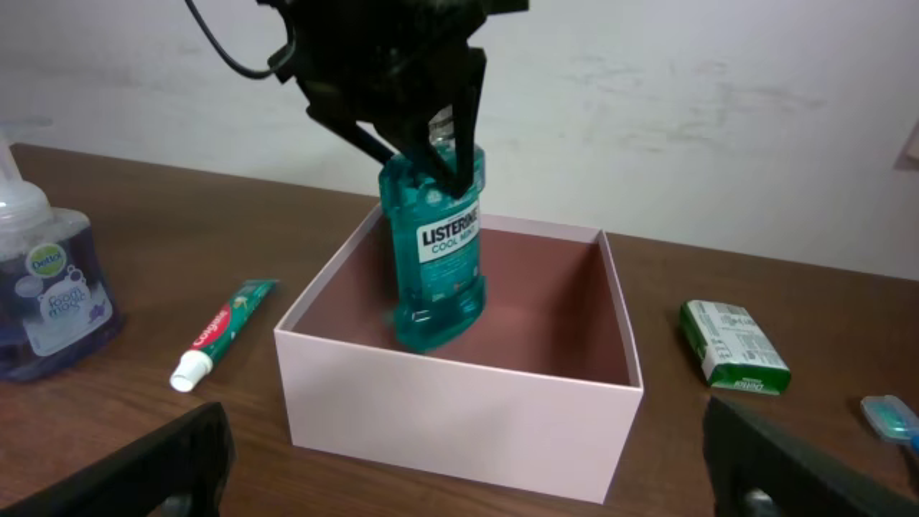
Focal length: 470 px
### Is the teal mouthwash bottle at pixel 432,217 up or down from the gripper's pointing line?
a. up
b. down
b. down

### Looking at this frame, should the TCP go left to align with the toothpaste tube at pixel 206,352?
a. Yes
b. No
a. Yes

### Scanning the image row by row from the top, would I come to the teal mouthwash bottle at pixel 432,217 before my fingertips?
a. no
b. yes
b. yes

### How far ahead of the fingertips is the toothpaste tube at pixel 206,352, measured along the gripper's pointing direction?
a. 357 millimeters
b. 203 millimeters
b. 203 millimeters

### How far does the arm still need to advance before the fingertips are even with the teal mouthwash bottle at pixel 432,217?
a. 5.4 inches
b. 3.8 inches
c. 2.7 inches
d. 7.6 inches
d. 7.6 inches

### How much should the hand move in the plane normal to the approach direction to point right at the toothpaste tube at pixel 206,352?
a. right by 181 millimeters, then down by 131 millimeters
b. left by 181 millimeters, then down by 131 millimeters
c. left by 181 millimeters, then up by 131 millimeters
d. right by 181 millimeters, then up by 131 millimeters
b. left by 181 millimeters, then down by 131 millimeters

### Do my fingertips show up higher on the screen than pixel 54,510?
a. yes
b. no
a. yes

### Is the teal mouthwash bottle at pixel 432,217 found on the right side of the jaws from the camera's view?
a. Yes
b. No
b. No

